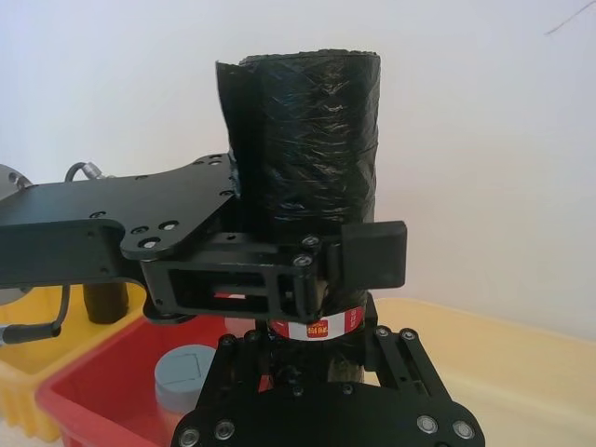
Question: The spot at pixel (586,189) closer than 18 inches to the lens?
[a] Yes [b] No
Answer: [a]

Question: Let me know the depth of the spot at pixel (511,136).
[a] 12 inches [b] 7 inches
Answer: [a]

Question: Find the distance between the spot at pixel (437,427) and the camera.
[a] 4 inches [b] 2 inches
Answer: [a]

